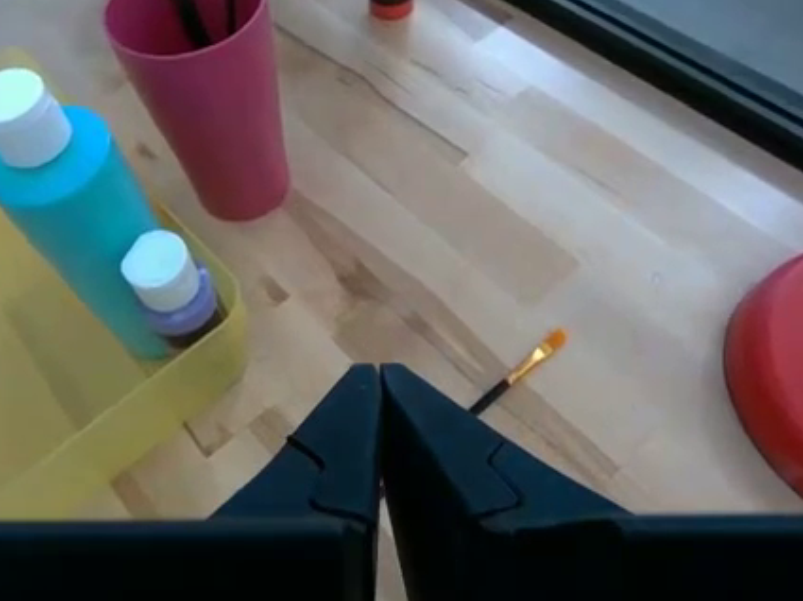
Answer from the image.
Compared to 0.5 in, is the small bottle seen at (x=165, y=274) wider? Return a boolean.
true
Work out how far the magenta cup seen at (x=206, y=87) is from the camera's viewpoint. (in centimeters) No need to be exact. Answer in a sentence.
The camera sees the magenta cup seen at (x=206, y=87) at a depth of 28 cm.
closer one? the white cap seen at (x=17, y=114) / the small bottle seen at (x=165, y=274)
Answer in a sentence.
Depth-wise, of the white cap seen at (x=17, y=114) and the small bottle seen at (x=165, y=274), the nearer is the white cap.
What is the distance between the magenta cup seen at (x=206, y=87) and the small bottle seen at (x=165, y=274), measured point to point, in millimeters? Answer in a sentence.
Measured point to point, the magenta cup seen at (x=206, y=87) and the small bottle seen at (x=165, y=274) are 93 mm apart.
